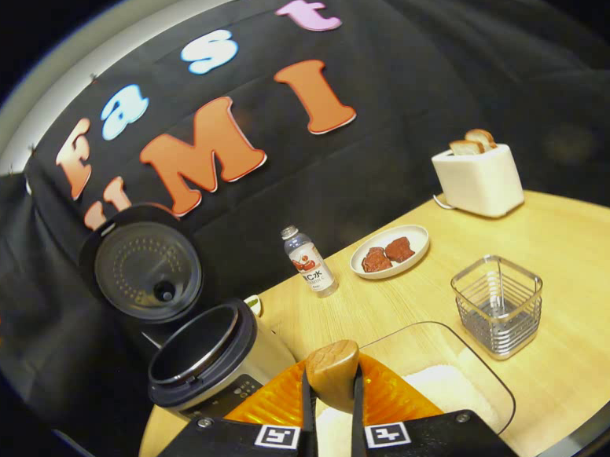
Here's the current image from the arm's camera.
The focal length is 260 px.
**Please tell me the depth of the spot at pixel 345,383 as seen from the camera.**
Roughly 9.7 cm from the viewpoint.

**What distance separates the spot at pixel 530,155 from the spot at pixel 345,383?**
That's roughly 102.0 cm.

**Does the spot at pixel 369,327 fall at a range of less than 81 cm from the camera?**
Yes.

